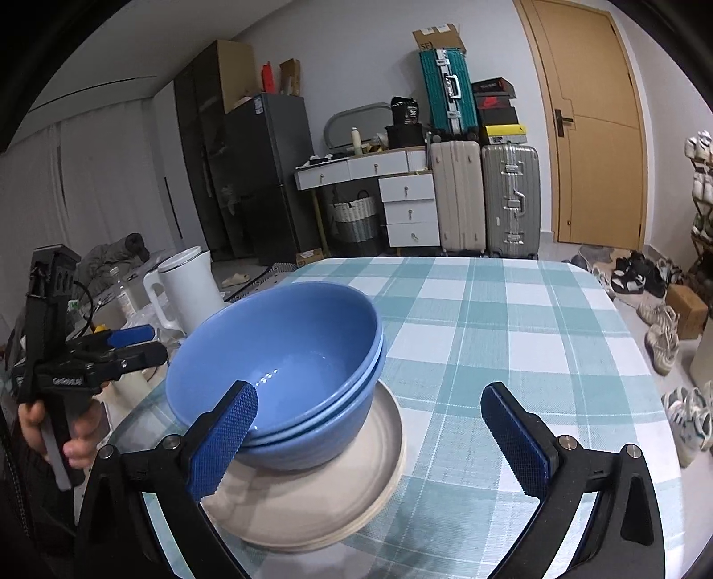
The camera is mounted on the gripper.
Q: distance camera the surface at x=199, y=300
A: The surface at x=199, y=300 appears at a camera distance of 64.5 cm.
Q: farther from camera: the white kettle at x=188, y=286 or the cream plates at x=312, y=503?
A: Of the two, the white kettle at x=188, y=286 and the cream plates at x=312, y=503, the farther is the white kettle.
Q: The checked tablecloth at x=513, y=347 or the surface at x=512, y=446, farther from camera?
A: Of the checked tablecloth at x=513, y=347 and the surface at x=512, y=446, the one farther from the camera is the checked tablecloth at x=513, y=347.
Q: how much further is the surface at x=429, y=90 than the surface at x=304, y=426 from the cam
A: The distance from the camera to the surface at x=429, y=90 minus the distance to the surface at x=304, y=426 comes out to 123.7 cm.
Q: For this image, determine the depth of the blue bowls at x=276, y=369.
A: Relative to the camera, the blue bowls at x=276, y=369 sit at a depth of 27.4 cm.
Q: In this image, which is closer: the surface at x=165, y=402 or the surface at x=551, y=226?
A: Comparing the surface at x=165, y=402 with the surface at x=551, y=226, the nearer to the camera is the surface at x=165, y=402.
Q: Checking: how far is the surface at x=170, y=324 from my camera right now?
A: In this image, the depth of the surface at x=170, y=324 is roughly 67.7 cm.
